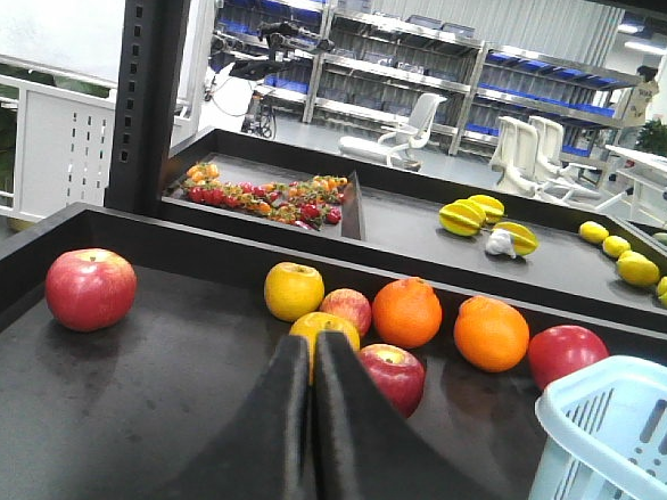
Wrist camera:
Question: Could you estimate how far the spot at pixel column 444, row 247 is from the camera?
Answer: 121.4 centimetres

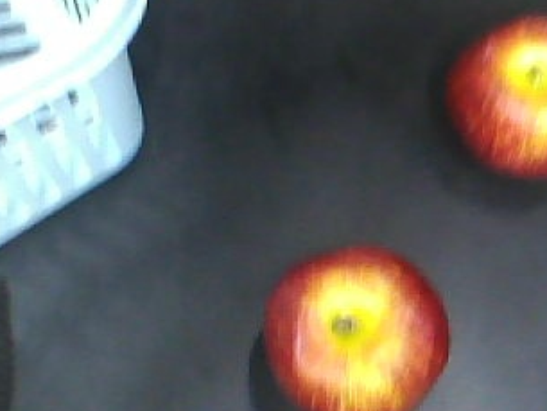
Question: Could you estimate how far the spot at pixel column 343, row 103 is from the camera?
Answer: 47.4 centimetres

